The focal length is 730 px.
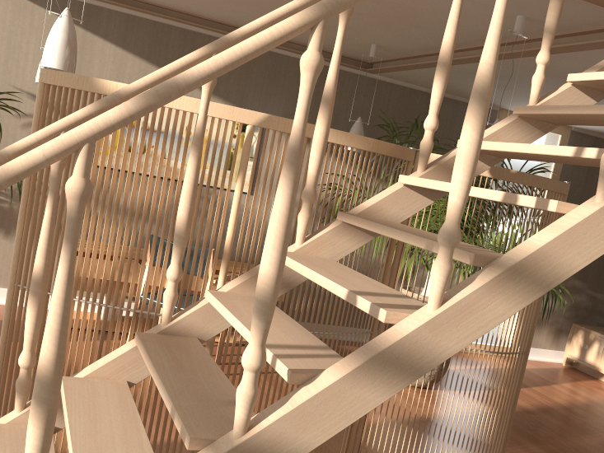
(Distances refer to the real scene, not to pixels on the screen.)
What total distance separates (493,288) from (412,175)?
1.05m

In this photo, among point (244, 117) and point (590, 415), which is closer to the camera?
point (244, 117)

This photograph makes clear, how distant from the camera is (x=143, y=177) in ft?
8.45

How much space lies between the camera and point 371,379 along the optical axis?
1.67 meters

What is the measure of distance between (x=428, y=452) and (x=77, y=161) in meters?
3.37

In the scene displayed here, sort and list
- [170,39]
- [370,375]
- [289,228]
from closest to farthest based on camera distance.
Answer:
[289,228], [370,375], [170,39]

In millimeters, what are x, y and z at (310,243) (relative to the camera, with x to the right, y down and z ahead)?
(29, 60, 2577)

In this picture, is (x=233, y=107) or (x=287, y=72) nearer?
(x=233, y=107)

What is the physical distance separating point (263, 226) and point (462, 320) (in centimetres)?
111

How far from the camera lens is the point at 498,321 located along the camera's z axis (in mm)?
1769

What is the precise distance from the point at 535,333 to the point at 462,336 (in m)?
6.21

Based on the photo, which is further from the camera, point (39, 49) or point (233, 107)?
point (39, 49)

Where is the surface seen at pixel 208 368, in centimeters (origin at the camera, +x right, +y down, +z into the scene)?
(-28, 42, 215)

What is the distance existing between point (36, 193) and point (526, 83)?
3.90 m

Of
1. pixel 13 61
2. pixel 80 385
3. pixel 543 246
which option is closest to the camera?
pixel 543 246

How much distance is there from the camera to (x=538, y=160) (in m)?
2.54

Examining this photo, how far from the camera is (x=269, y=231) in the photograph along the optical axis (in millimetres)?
1559

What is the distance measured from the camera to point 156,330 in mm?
2450

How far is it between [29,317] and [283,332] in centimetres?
84

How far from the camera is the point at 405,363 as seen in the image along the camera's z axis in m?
1.69

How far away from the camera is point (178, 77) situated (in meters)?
1.44

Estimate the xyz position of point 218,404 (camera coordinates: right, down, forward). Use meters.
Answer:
(-0.21, 0.46, 1.86)

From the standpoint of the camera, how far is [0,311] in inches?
214
